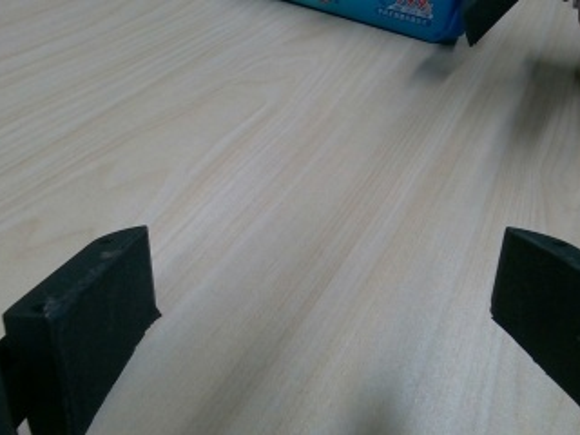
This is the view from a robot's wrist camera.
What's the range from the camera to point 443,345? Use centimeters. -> 13.8
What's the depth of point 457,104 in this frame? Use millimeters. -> 235
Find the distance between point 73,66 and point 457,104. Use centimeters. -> 22.5
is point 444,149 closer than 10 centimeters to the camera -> No.
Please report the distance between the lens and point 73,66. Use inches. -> 8.7
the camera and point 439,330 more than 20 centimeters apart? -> No.
